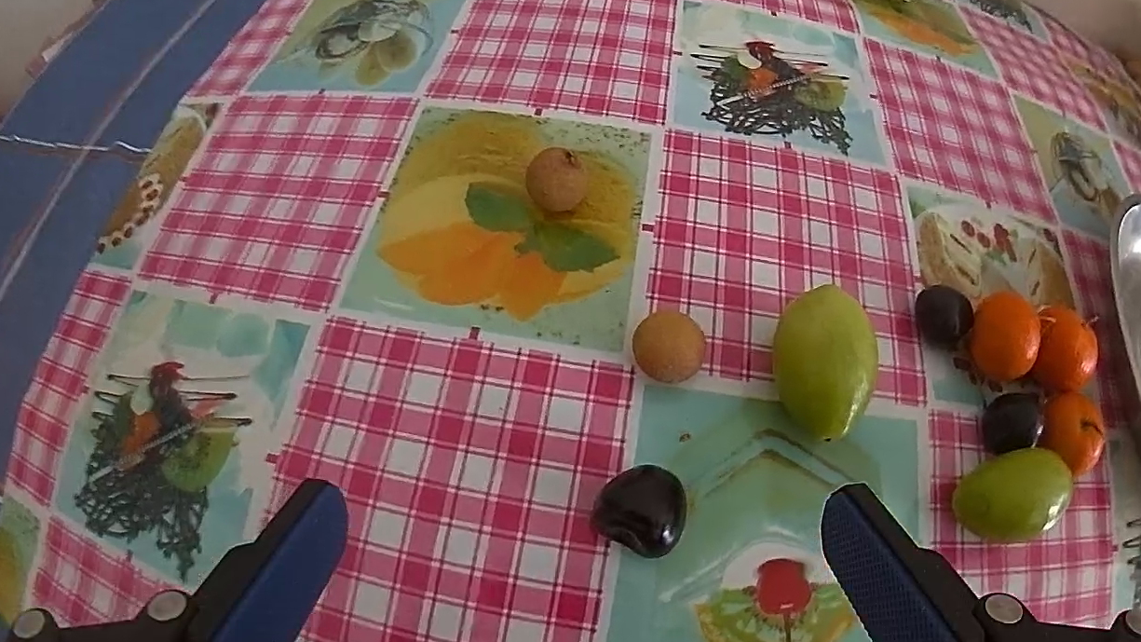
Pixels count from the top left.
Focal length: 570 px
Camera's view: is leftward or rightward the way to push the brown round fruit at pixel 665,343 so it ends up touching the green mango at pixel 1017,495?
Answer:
rightward
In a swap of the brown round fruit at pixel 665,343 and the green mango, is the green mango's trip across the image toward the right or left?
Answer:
left
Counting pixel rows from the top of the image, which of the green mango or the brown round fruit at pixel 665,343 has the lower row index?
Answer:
the brown round fruit
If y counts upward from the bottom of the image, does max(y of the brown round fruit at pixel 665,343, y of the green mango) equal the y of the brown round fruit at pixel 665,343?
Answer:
yes
